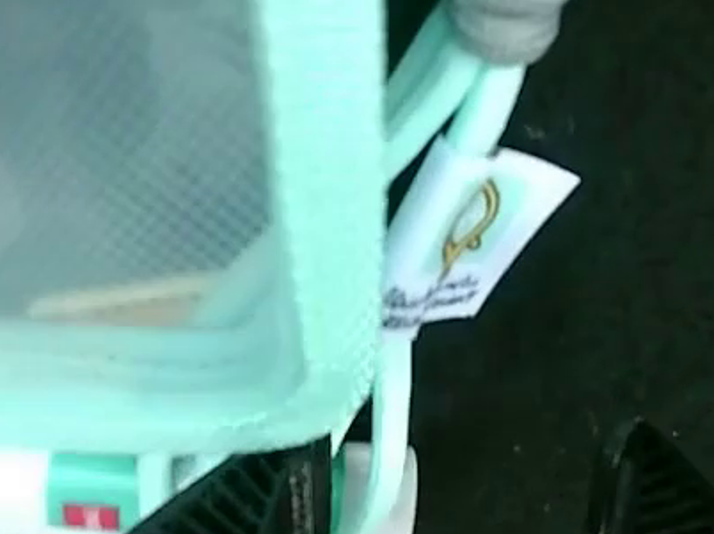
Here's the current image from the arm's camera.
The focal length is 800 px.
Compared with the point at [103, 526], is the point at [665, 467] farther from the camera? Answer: no
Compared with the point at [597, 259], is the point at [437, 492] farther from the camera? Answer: yes
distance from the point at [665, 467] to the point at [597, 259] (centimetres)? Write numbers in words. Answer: five centimetres
